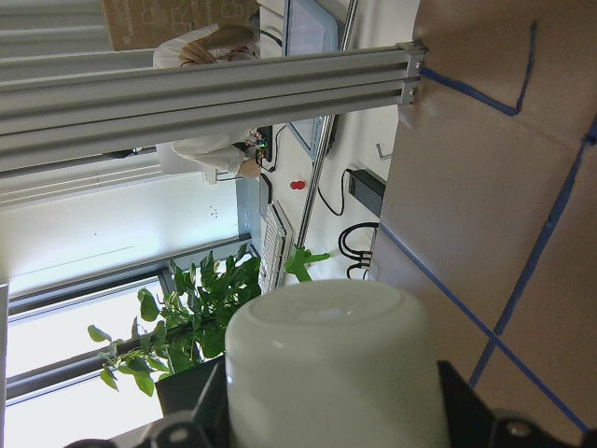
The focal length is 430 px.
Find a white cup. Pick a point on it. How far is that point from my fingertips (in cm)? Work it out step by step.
Where the fingertips would meet: at (332, 380), depth ≈ 16.0 cm
White cup: at (330, 358), depth ≈ 10.2 cm
Ahead = object depth − fingertip depth = 10.2 − 16.0 = -5.8 cm
Right of the fingertips ≈ -0.5 cm
Down from the fingertips ≈ -2.6 cm
Distance = √(ahead² + right² + down²) = √((-5.8)² + (-0.5)² + (-2.6)²) = 6.4 cm
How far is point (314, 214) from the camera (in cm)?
106.7
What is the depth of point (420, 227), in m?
0.590
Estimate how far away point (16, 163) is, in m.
0.370
